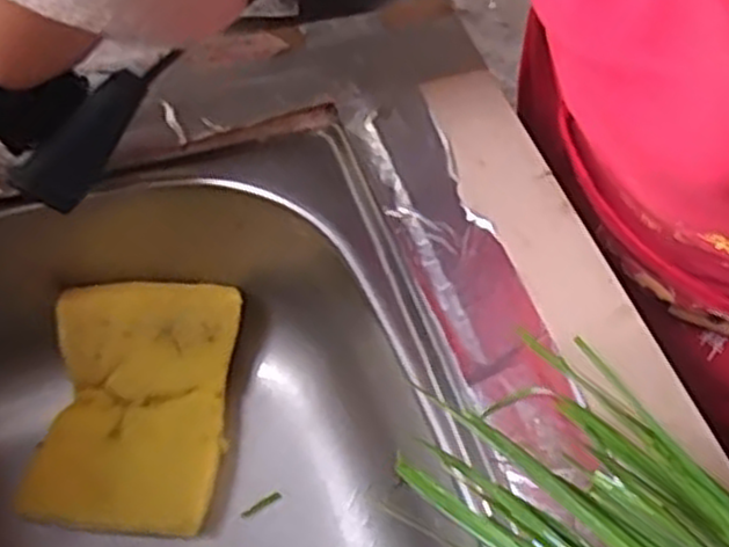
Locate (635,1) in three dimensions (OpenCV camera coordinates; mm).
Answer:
(73, -74, 219)

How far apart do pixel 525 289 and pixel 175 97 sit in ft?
0.749

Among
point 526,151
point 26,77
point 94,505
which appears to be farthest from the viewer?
point 94,505

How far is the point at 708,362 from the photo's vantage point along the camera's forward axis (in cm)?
56.1

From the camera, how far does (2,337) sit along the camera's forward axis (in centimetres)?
55.9

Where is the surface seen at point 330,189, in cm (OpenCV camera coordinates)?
(-1.6, -4.6, 47.7)

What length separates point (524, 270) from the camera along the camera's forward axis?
42.9cm

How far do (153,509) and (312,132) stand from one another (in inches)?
9.16

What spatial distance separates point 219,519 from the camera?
534mm

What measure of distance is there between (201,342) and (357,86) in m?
0.179

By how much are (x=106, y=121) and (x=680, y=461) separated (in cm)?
29.6

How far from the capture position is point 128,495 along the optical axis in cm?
53.0

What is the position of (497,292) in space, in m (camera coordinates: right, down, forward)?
(0.068, 0.009, 0.423)

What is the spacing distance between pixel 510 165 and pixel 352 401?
0.171 m

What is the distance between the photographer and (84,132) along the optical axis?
0.422 meters

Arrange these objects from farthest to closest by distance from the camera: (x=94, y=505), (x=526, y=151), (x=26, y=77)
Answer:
1. (x=94, y=505)
2. (x=526, y=151)
3. (x=26, y=77)

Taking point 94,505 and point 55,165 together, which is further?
point 94,505

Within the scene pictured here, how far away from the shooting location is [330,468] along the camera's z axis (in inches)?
21.48

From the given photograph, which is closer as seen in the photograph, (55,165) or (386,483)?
(55,165)

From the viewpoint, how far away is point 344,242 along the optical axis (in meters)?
0.457

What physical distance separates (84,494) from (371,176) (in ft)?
0.800

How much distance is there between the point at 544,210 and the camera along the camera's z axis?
0.450 meters

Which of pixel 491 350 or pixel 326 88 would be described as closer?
pixel 491 350
